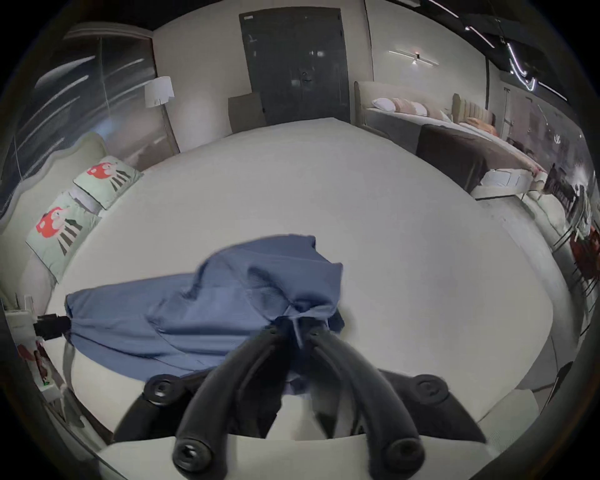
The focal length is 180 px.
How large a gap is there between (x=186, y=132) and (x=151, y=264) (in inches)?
111.69

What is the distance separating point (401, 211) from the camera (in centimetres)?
26.7

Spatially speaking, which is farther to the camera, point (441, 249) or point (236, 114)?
point (236, 114)

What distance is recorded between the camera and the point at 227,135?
87.64 inches

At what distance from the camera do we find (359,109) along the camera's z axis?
7.025 feet

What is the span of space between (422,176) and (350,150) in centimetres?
23.9

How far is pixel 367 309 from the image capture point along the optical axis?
165mm

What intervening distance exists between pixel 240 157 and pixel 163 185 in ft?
1.111

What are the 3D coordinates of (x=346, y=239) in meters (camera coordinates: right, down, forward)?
(0.063, -0.002, 0.237)

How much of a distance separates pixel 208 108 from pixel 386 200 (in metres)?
2.847

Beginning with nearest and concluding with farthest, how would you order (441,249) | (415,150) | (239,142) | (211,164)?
(441,249) → (211,164) → (239,142) → (415,150)

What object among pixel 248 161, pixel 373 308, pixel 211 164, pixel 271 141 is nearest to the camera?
pixel 373 308

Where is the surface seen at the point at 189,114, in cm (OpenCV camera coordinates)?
(-162.5, -186.1, 184.7)

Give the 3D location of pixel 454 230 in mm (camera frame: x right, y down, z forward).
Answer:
(259, -18, 223)

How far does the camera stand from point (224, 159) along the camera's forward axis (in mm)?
594

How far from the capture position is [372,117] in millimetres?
1936

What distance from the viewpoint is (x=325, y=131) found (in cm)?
72.6

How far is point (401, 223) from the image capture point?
24.6 centimetres

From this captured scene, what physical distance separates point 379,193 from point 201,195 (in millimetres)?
407

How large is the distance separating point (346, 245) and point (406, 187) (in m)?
0.220

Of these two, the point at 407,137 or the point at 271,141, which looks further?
the point at 407,137

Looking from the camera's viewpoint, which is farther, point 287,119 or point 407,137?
point 287,119

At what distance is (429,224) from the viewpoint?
23.7cm
